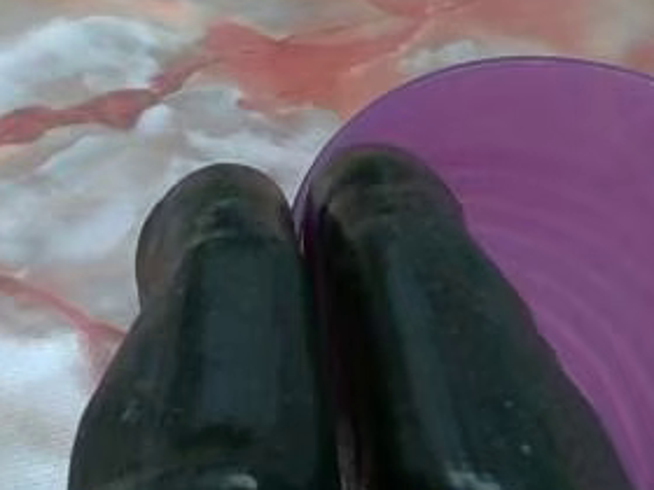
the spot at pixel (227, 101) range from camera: 0.27 meters.
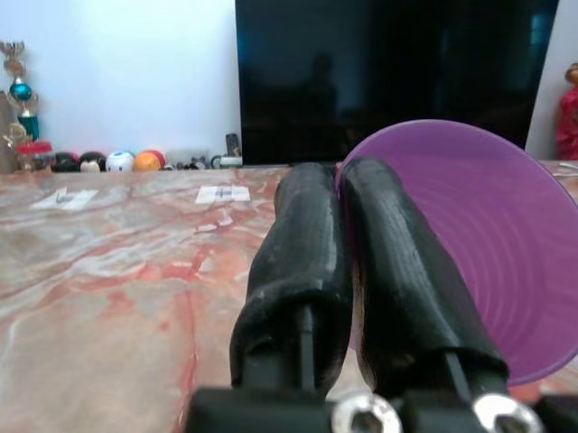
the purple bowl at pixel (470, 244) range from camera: 0.13 meters.
